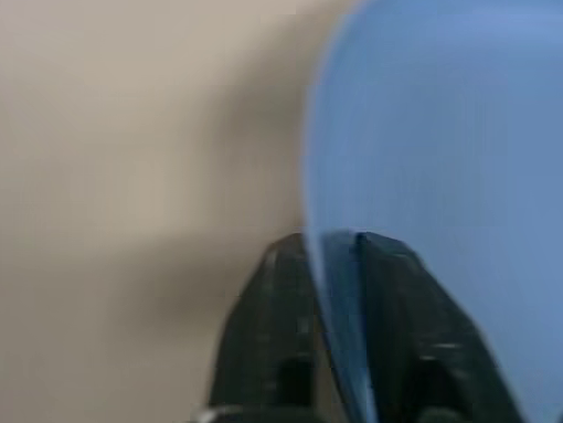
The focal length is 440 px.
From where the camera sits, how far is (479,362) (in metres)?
0.066

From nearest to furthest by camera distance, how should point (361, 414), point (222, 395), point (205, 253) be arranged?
point (222, 395) → point (361, 414) → point (205, 253)

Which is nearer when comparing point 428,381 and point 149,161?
point 428,381

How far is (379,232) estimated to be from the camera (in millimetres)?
108

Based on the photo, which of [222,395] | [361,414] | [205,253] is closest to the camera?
[222,395]

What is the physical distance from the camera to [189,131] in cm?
11.6

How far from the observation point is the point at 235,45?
12.6cm

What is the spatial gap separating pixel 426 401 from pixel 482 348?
13 millimetres

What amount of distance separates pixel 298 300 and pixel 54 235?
2.52 inches

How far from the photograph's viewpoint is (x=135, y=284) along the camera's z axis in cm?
10.1

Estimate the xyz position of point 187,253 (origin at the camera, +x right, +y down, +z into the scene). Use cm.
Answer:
(-2.2, 1.0, 10.5)

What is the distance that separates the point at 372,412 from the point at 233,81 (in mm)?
90

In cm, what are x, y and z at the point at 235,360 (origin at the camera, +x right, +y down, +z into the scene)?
(-0.7, 2.2, 6.6)

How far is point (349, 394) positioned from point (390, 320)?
2.0cm

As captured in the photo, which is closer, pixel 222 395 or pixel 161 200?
pixel 222 395

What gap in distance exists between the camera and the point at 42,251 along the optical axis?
102mm

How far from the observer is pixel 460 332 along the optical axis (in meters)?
0.070

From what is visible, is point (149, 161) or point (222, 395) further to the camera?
point (149, 161)

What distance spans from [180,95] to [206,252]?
4.5cm

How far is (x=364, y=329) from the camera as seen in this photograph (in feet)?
0.279

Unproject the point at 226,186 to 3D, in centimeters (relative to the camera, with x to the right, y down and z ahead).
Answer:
(-1.4, -0.6, 11.2)

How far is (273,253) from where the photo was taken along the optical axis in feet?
0.280
